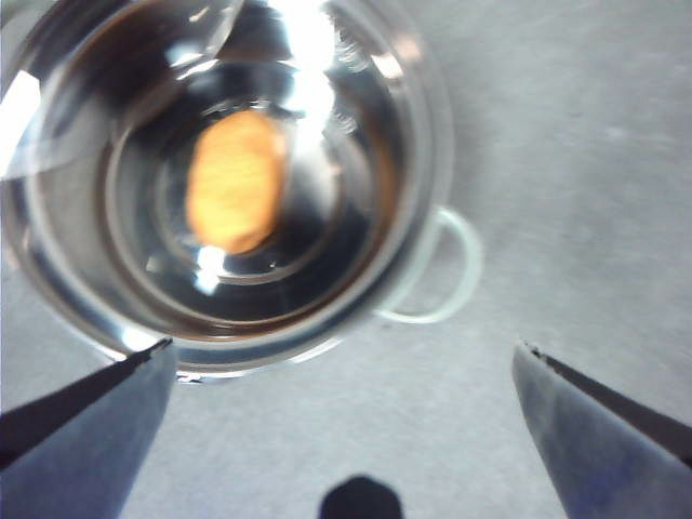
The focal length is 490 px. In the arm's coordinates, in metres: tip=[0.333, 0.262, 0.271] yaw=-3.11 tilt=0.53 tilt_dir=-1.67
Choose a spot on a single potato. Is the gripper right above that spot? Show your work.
Single potato: pixel (239, 178)
Spot straight below the gripper: (334, 344)
Offset right in the picture ≈ -0.056 m
Offset up in the picture ≈ 0.095 m
Picture right, in the arm's axes = (cos(yaw), sin(yaw)) = (cos(-3.11), sin(-3.11)) = (-1.000, -0.032)
Picture up, in the arm's axes = (-sin(yaw), cos(yaw)) = (0.032, -1.000)
Move = offset right × picture right + offset up × picture up = -0.056 × (-1.000, -0.032) + 0.095 × (0.032, -1.000) = (0.059, -0.093) m
New position = tip + move = (0.333, 0.262) + (0.059, -0.093) = (0.392, 0.169) m
Length of the move = √(0.059² + (-0.093)²) = 0.110 m
Lined up (within 0.02 m)? 0.110 ≥ 0.02, so no
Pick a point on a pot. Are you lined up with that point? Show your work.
Pot: pixel (427, 130)
Spot straight below the gripper: (334, 344)
Offset right in the picture ≈ 0.051 m
Offset up in the picture ≈ 0.120 m
Picture right, in the arm's axes = (cos(yaw), sin(yaw)) = (cos(-3.11), sin(-3.11)) = (-1.000, -0.032)
Picture up, in the arm's axes = (-sin(yaw), cos(yaw)) = (0.032, -1.000)
Move = offset right × picture right + offset up × picture up = 0.051 × (-1.000, -0.032) + 0.120 × (0.032, -1.000) = (-0.047, -0.122) m
New position = tip + move = (0.333, 0.262) + (-0.047, -0.122) = (0.286, 0.140) m
Length of the move = √((-0.047)² + (-0.122)²) = 0.131 m
Lined up (within 0.02 m)? 0.131 ≥ 0.02, so no
